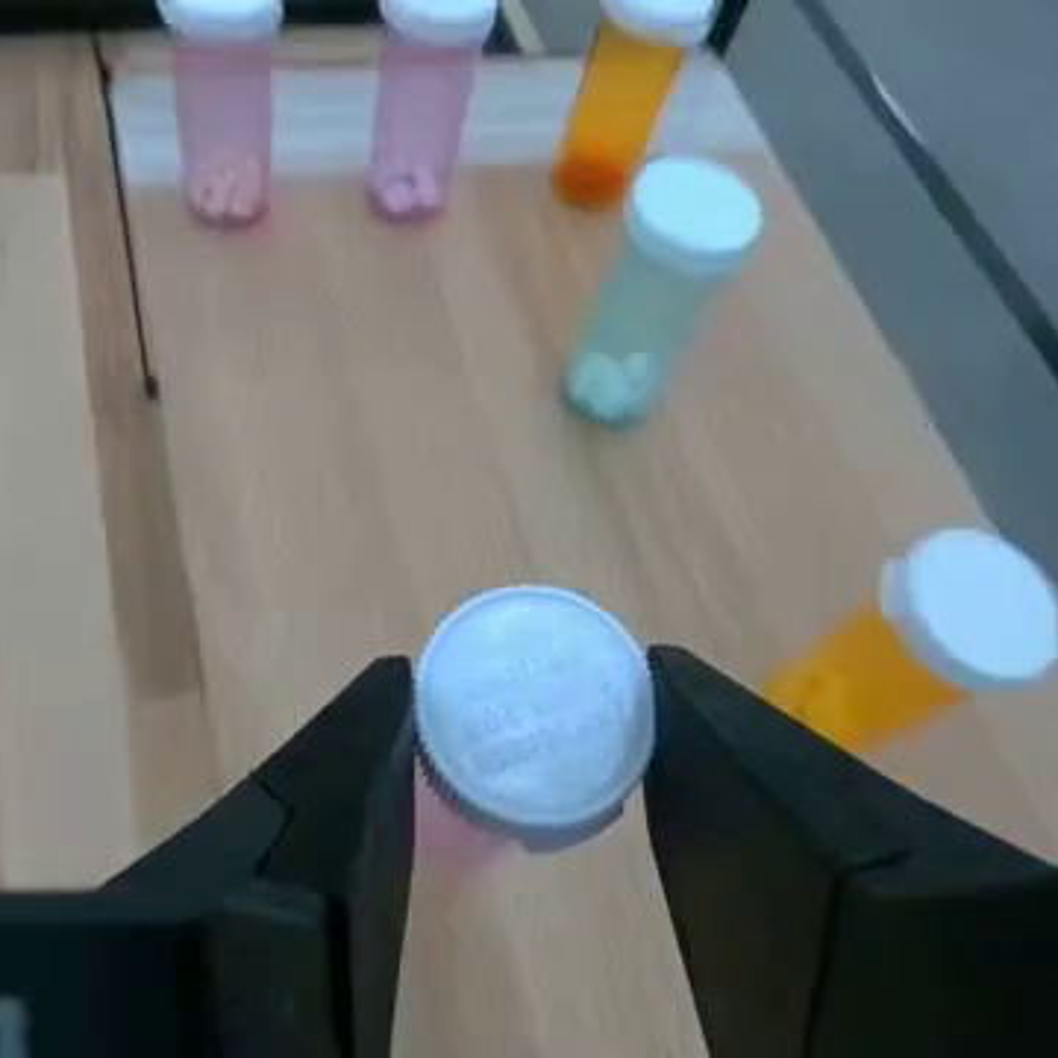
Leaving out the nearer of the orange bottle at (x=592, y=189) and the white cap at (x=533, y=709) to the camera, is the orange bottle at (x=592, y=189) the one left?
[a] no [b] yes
b

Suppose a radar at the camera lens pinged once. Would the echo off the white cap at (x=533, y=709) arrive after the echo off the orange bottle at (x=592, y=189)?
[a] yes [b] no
b

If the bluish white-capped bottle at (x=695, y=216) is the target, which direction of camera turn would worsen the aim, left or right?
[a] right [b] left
b

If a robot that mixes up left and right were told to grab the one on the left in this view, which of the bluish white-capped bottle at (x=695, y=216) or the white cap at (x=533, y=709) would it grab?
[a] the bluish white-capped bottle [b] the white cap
a

